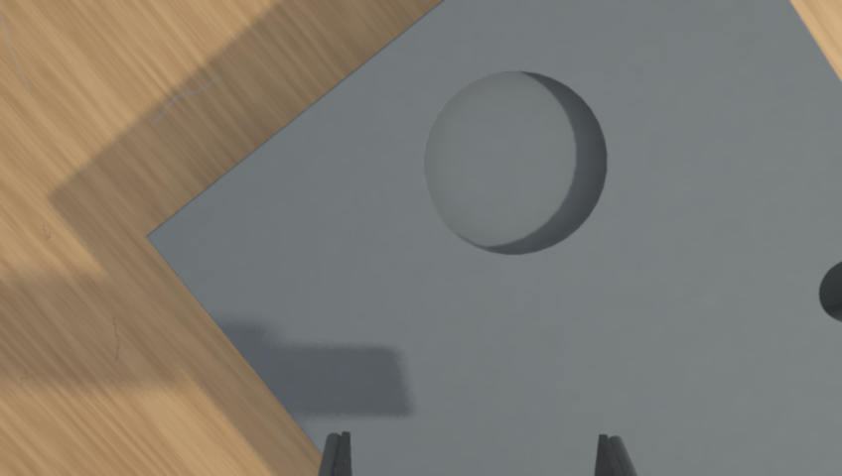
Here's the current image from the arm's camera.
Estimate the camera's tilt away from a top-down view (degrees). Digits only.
13
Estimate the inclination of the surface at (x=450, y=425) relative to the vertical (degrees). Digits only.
90
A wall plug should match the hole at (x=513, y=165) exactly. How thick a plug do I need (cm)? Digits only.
5
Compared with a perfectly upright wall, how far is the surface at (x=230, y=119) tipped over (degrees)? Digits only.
90
